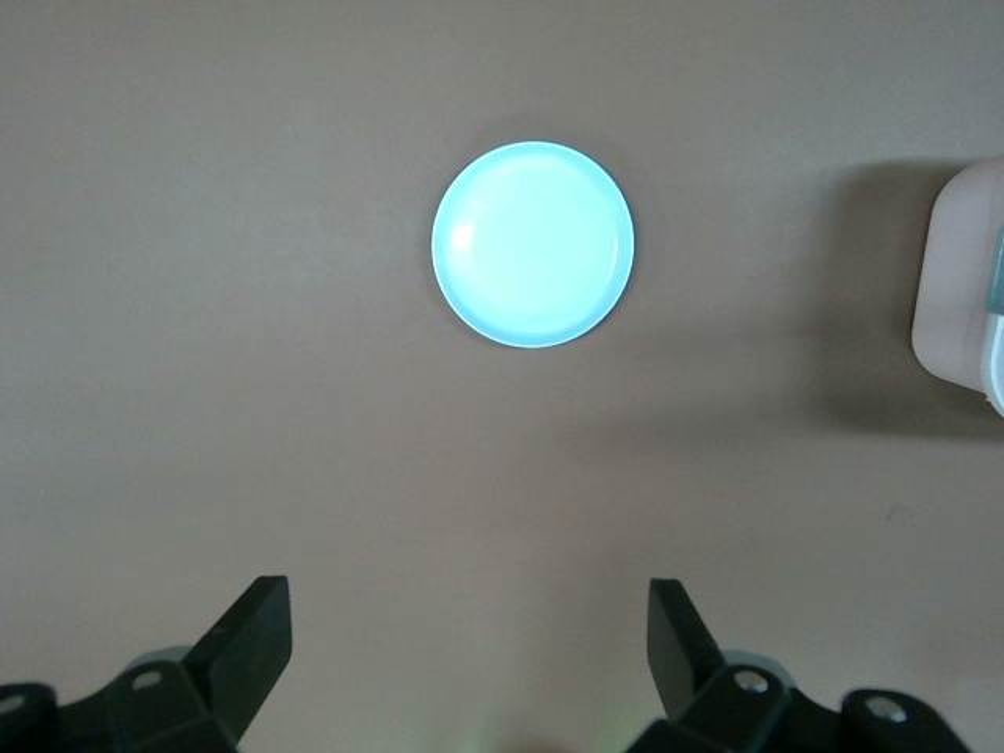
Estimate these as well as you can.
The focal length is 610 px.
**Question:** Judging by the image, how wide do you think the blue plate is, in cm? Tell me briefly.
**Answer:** The true width of the blue plate is 18.8 cm.

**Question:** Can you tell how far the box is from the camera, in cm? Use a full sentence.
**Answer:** The range from the camera to the box is 49.0 cm.

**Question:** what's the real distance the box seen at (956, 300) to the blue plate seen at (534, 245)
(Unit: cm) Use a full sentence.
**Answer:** The estimated distance from the blue plate to the box is 35.6 cm.

